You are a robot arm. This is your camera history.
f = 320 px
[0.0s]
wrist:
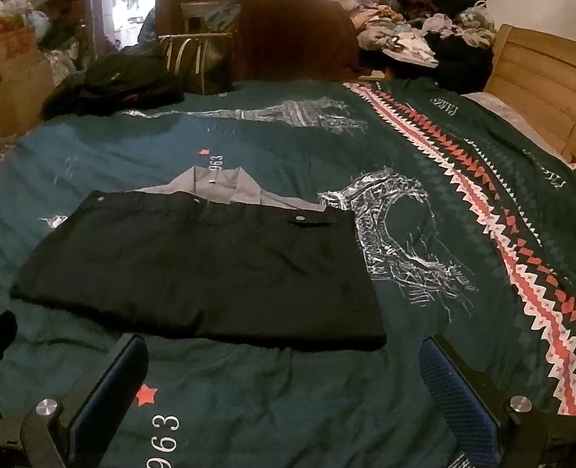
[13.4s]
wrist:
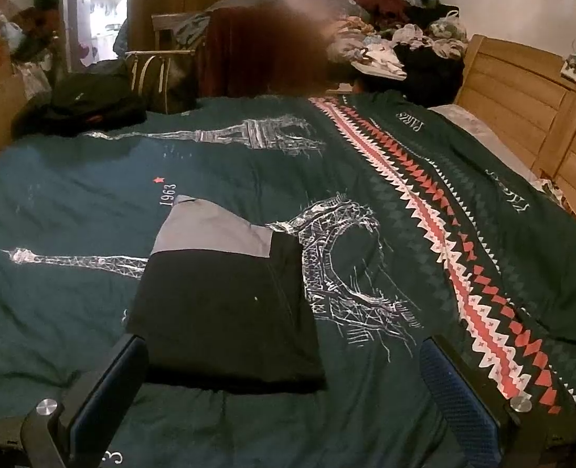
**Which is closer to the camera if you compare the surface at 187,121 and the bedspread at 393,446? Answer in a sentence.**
The bedspread at 393,446 is nearer.

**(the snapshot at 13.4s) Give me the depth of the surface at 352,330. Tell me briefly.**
Close to 43.4 cm.

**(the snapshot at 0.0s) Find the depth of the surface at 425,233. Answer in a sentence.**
I'd estimate 52.2 cm.

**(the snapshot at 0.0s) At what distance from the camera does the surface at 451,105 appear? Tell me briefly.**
Roughly 100.6 cm.

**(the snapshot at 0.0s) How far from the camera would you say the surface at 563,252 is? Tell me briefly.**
About 45.0 cm from the camera.

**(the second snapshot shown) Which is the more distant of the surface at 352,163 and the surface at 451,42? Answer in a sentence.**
The surface at 451,42, it's more distant.

